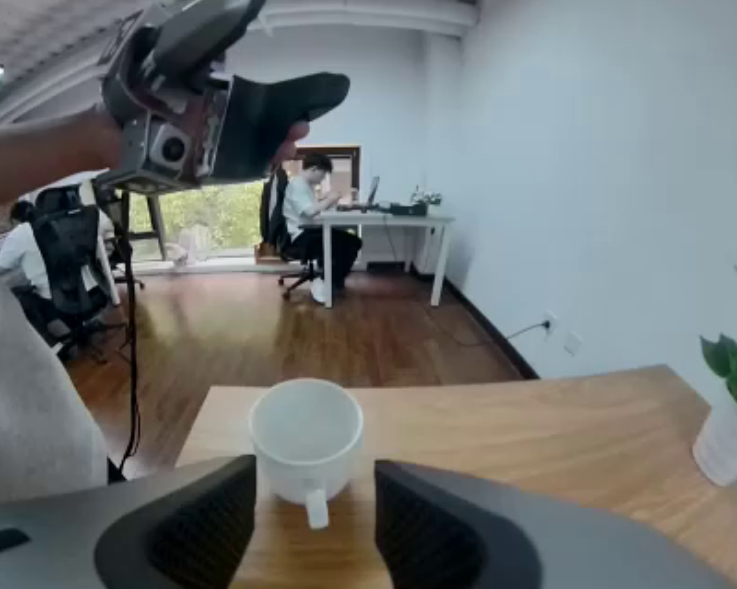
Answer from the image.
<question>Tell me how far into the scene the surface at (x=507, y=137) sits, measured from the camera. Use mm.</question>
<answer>Depth: 1795 mm.</answer>
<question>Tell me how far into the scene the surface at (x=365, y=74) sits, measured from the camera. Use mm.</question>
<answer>Depth: 2583 mm.</answer>
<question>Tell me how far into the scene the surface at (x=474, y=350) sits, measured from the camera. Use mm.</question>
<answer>Depth: 1939 mm.</answer>
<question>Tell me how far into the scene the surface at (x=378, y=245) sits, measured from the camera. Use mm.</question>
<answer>Depth: 3390 mm.</answer>
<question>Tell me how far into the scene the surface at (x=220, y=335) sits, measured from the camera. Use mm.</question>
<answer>Depth: 1934 mm.</answer>
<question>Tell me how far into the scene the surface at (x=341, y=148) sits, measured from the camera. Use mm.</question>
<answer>Depth: 2891 mm.</answer>
